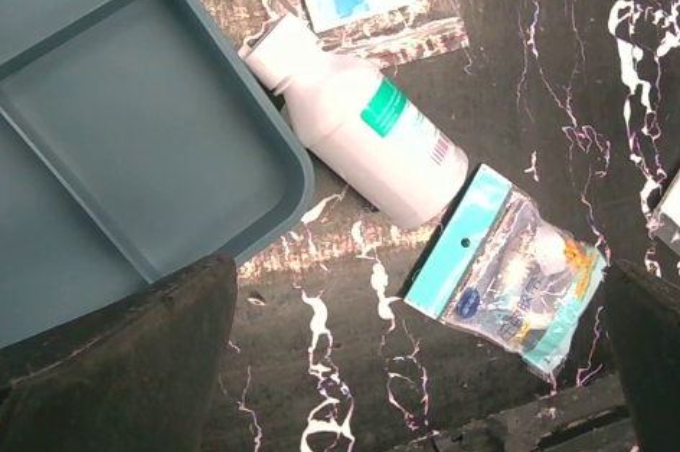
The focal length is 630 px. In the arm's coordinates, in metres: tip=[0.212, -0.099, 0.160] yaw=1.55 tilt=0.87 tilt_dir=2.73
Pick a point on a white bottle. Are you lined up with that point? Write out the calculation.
White bottle: pixel (363, 128)
Going straight down, the gripper lands at: (300, 212)
Gap right in the image ≈ 0.022 m
Gap up in the image ≈ 0.034 m
Image right, in the arm's axes = (cos(yaw), sin(yaw)) = (cos(1.55), sin(1.55)) = (0.021, 1.000)
Image up, in the arm's axes = (-sin(yaw), cos(yaw)) = (-1.000, 0.021)
Move = gap right · image right + gap up · image up = 0.022 · (0.021, 1.000) + 0.034 · (-1.000, 0.021) = (-0.034, 0.023) m
New position = tip + move = (0.212, -0.099) + (-0.034, 0.023) = (0.178, -0.076) m
Length of the move = √((-0.034)² + 0.023²) = 0.041 m
Lined up (within 0.02 m)? 0.041 ≥ 0.02, so no
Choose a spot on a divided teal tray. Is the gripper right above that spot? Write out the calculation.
Divided teal tray: pixel (66, 153)
Going straight down, the gripper lands at: (300, 212)
Gap right in the image ≈ -0.087 m
Gap up in the image ≈ 0.024 m
Image right, in the arm's axes = (cos(yaw), sin(yaw)) = (cos(1.55), sin(1.55)) = (0.021, 1.000)
Image up, in the arm's axes = (-sin(yaw), cos(yaw)) = (-1.000, 0.021)
Move = gap right · image right + gap up · image up = -0.087 · (0.021, 1.000) + 0.024 · (-1.000, 0.021) = (-0.026, -0.086) m
New position = tip + move = (0.212, -0.099) + (-0.026, -0.086) = (0.186, -0.185) m
Length of the move = √((-0.026)² + (-0.086)²) = 0.090 m
Lined up (within 0.02 m)? 0.090 ≥ 0.02, so no
